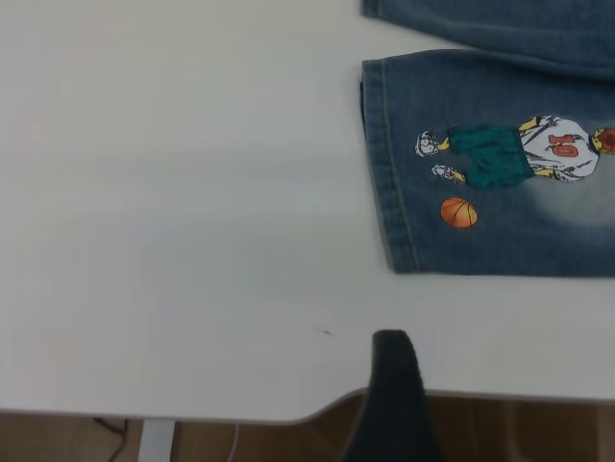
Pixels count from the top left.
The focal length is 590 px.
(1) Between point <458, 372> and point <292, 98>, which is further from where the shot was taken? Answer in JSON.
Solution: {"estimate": "point <292, 98>"}
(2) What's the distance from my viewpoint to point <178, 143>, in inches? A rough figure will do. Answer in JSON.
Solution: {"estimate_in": 17}
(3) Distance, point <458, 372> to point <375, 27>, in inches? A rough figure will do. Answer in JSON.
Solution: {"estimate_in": 11}
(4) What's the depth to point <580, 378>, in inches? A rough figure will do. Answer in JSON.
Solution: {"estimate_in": 14}
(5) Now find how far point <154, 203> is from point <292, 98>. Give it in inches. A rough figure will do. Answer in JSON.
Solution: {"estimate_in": 5}
